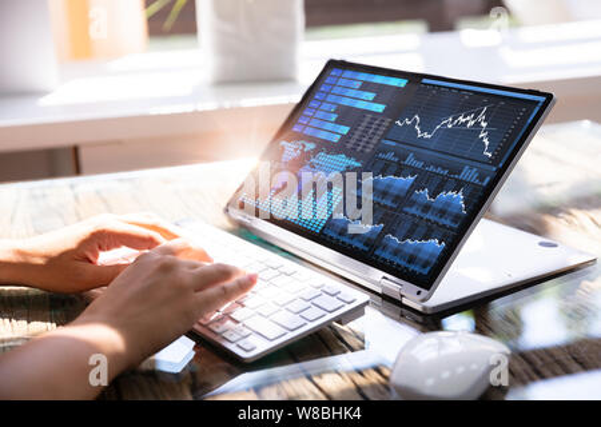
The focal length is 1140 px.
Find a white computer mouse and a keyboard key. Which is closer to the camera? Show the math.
White computer mouse: pixel (446, 366), depth ≈ 89.2 cm
Keyboard key: pixel (265, 327), depth ≈ 99.5 cm
Depths: 89.2 < 99.5
Closer to the camera: white computer mouse
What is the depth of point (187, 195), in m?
1.44
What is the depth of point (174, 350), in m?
0.99
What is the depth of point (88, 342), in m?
0.94
